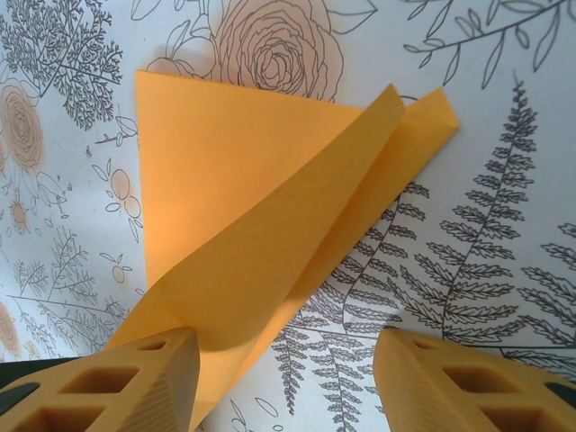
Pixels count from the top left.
What's the distance to the spot at pixel (x=461, y=145) from the camera position, in m? Format: JSON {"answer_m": 0.071}
What's the distance to the sheet at (x=242, y=170) from the camera position, in m? Format: JSON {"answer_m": 0.100}
What's the distance to the spot at pixel (x=233, y=38) from the camera position, in m? Format: JSON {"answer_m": 0.093}
What's the distance to the spot at pixel (x=128, y=377) from the camera position, in m? Format: JSON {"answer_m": 0.072}
What's the distance to the spot at pixel (x=171, y=184) from the camera position, in m? Format: JSON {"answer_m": 0.117}
What's the distance to the spot at pixel (x=259, y=373) from the camera position, in m? Format: JSON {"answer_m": 0.120}
